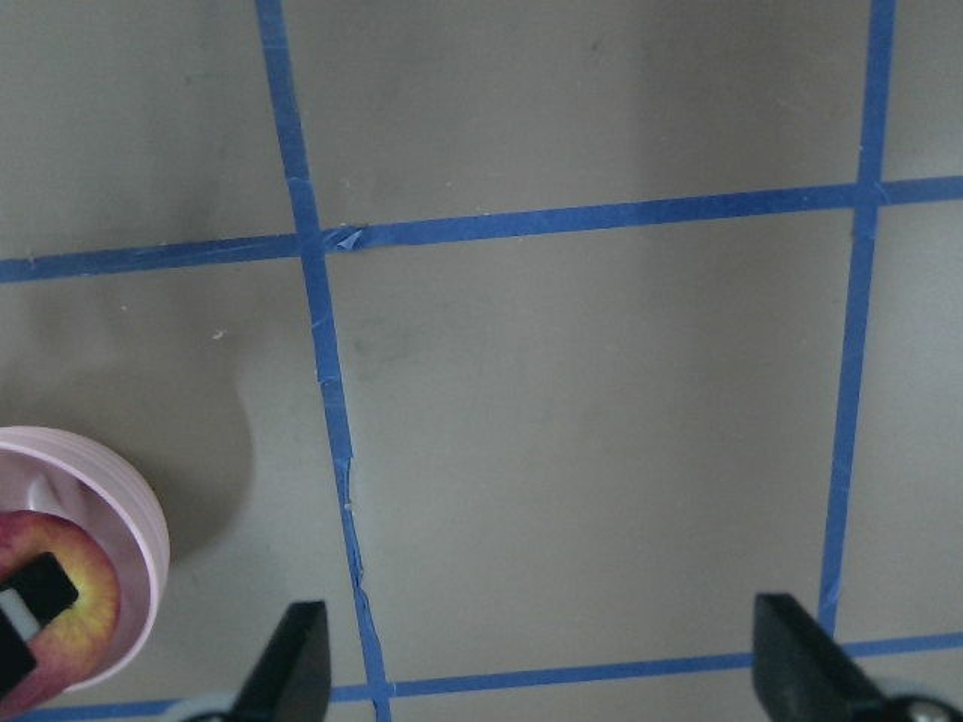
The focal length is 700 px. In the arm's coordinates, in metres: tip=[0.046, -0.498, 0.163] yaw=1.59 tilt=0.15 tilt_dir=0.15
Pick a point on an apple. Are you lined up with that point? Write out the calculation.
Apple: at (71, 646)
Spot straight below the gripper: (505, 402)
Offset right in the image ≈ -0.171 m
Offset up in the image ≈ -0.071 m
Image right, in the arm's axes = (cos(yaw), sin(yaw)) = (cos(1.59), sin(1.59)) = (-0.019, 1.000)
Image up, in the arm's axes = (-sin(yaw), cos(yaw)) = (-1.000, -0.019)
Move = offset right × image right + offset up × image up = -0.171 × (-0.019, 1.000) + (-0.071) × (-1.000, -0.019) = (0.074, -0.170) m
New position = tip + move = (0.046, -0.498) + (0.074, -0.170) = (0.120, -0.668) m
Length of the move = √(0.074² + (-0.170)²) = 0.185 m
Lined up (within 0.02 m)? 0.185 ≥ 0.02, so no
